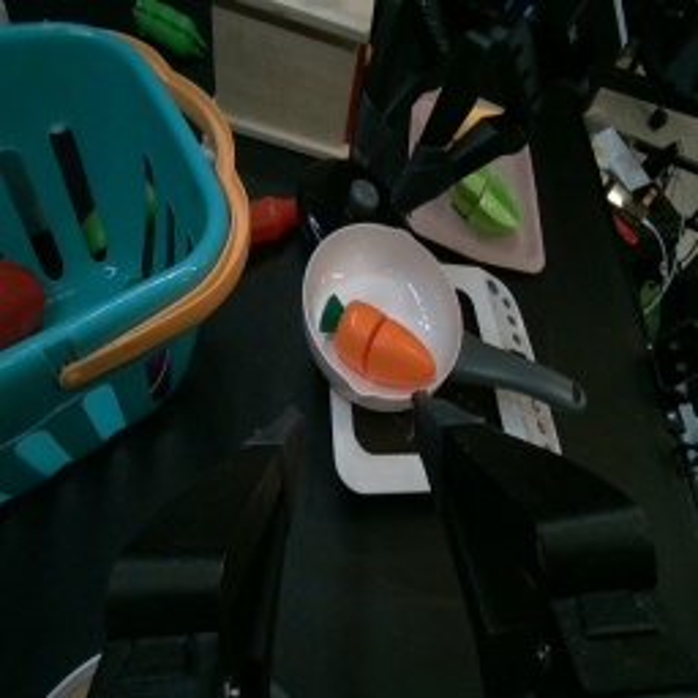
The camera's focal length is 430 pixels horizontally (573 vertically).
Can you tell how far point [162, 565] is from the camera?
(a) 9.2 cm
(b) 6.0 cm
(b)
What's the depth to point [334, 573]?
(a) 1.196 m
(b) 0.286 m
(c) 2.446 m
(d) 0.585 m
(b)
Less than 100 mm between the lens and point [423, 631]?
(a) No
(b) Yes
(a)
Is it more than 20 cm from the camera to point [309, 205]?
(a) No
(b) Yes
(b)
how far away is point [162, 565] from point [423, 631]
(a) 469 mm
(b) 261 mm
(b)
